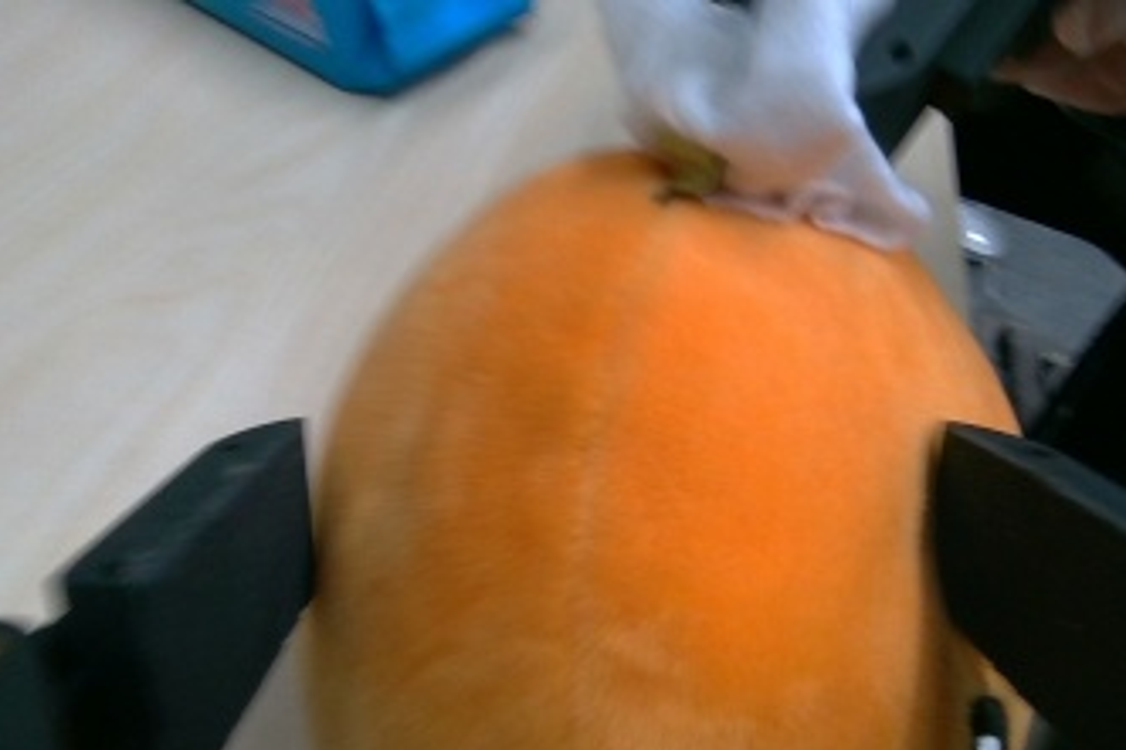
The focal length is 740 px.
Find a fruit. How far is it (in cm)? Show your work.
Pixel: (649, 510)
Opposite edges: (320, 483), (924, 483)
Size in the image = 924 - 320 = 604 px
Physical size ~ 7.5 cm
Distance = focal length * physical size / size in the image = 740 * 7.5 / 604 = 9.2 cm
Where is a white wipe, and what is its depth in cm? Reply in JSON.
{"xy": [768, 93], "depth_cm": 9.4}
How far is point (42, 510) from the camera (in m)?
0.160
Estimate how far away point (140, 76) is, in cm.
26.0
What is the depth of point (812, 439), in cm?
8.2
